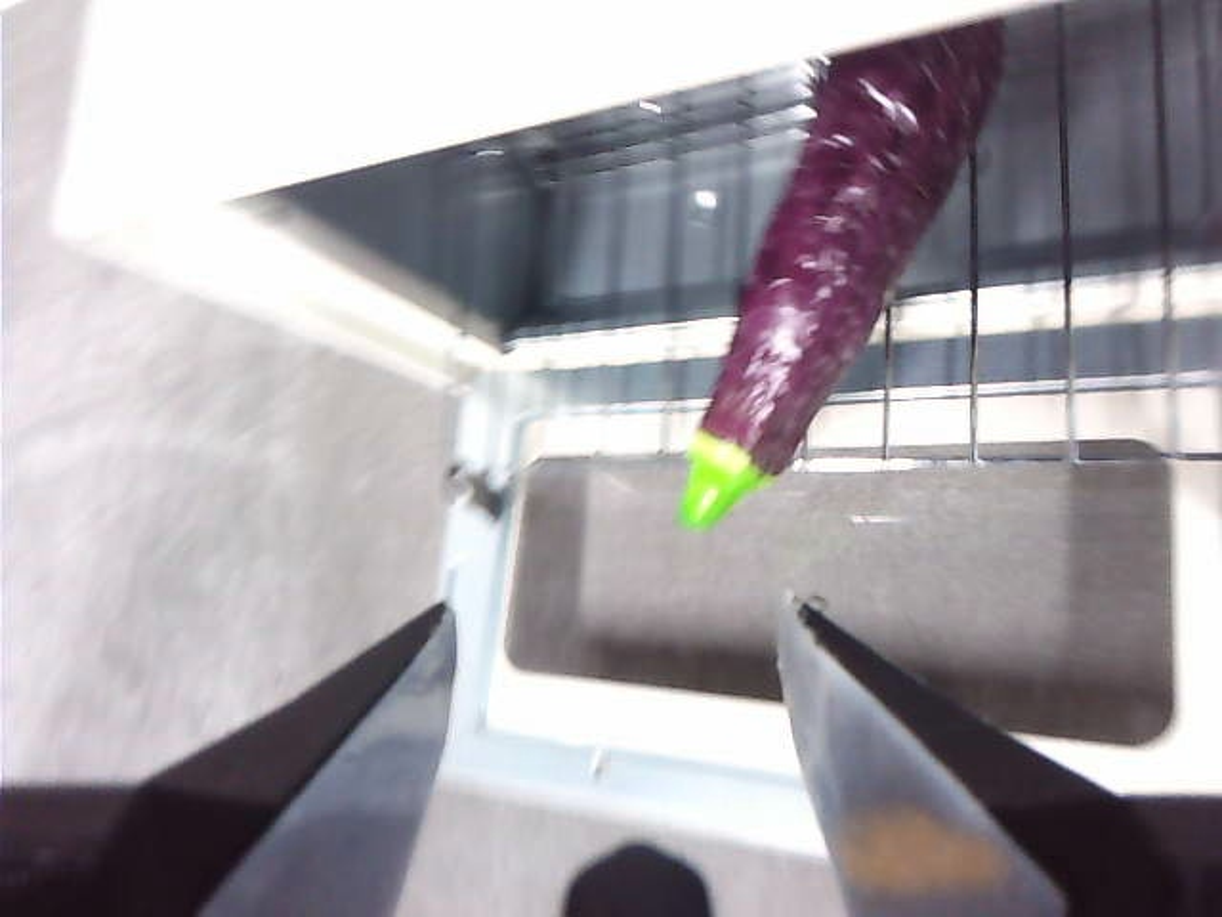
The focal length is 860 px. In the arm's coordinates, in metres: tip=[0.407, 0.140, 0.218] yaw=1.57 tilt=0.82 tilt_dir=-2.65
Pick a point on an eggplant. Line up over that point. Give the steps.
Eggplant: pixel (850, 230)
Where the gripper would land: (874, 696)
Offset right in the image: about 0.028 m (measured parallel to the ground, though from here the point appears left of the landing spot)
Offset up in the image: about 0.103 m
Image right, in the arm's axes = (cos(yaw), sin(yaw)) = (cos(1.57), sin(1.57)) = (0.001, 1.000)
Image up, in the arm's axes = (-sin(yaw), cos(yaw)) = (-1.000, 0.001)
Move = offset right * image right + offset up * image up = 0.028 * (0.001, 1.000) + 0.103 * (-1.000, 0.001) = (-0.103, 0.028) m
Target = tip + move = (0.407, 0.140) + (-0.103, 0.028) = (0.304, 0.168) m
Distance to move = sqrt((-0.103)^2 + 0.028^2) = 0.107 m
Lined up before the move (within 0.02 m)? 0.107 >= 0.02, so no
